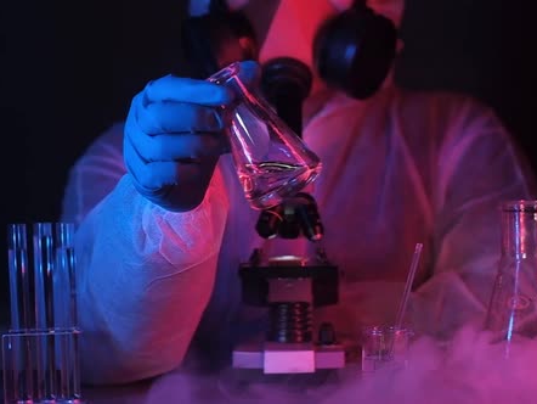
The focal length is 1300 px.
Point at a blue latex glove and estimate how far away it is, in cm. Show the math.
Location: (177, 138)
Opposite edges: (153, 202), (199, 80)
Span in the image = √((199 - 153)² + (202 - 80)²) = 130 px
True span ≈ 10.5 cm
Distance from the camera = focal length · true span / span in the image = 1300 · 10.5 / 130 = 105.0 cm
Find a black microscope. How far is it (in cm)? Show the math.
Location: (290, 271)
Opposite edges: (286, 57), (293, 371)
Span in the image = √((293 - 286)² + (371 - 57)²) = 314 px
True span ≈ 29.6 cm
Distance from the camera = focal length · true span / span in the image = 1300 · 29.6 / 314 = 122.5 cm
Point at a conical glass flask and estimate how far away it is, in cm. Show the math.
Location: (532, 276)
Opposite edges: (531, 201), (533, 337)
Span in the image = √((533 - 531)² + (337 - 201)²) = 136 px
True span ≈ 10.6 cm
Distance from the camera = focal length · true span / span in the image = 1300 · 10.6 / 136 = 101.3 cm
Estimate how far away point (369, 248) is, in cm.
154.1
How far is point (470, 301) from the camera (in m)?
1.417
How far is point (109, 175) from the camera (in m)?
1.545
